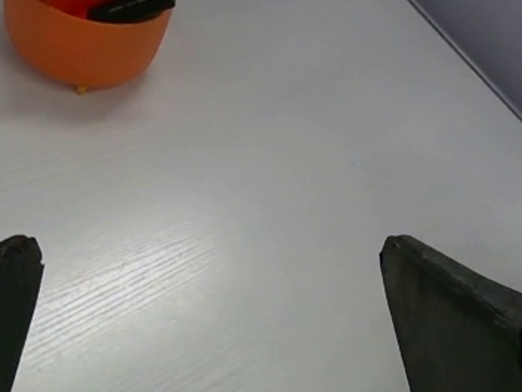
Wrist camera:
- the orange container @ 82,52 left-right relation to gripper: left
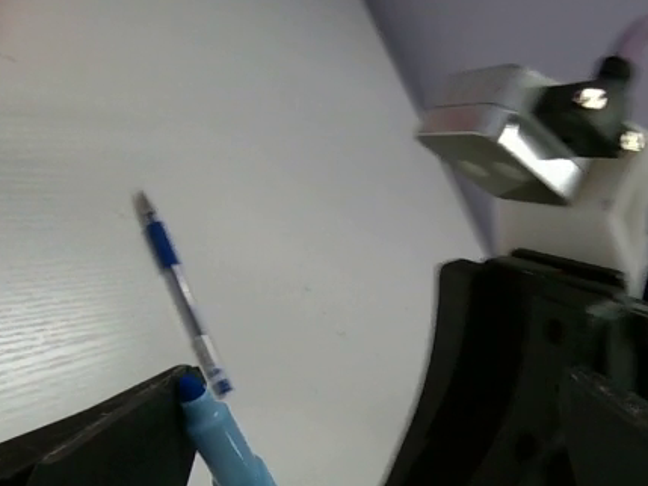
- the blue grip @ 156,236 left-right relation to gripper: left
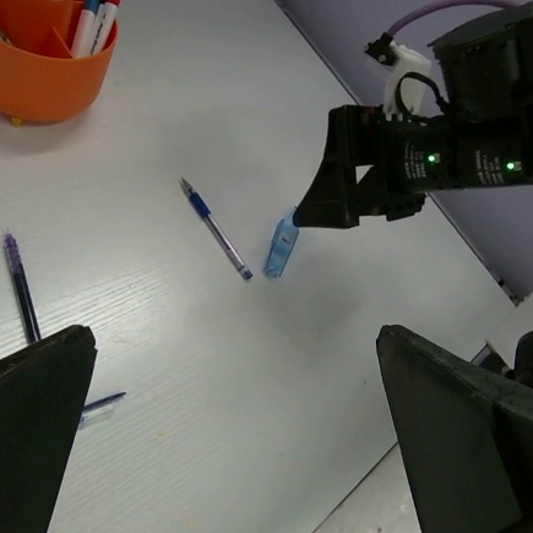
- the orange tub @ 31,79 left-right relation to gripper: left
